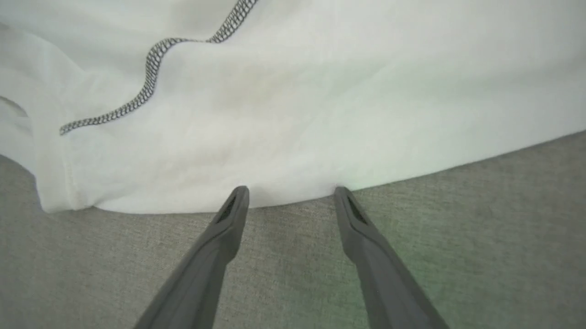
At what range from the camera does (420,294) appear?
2.33 inches

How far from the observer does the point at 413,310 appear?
0.06 metres

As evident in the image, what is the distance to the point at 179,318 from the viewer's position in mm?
56

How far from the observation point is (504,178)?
0.10 metres

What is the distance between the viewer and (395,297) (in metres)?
0.06
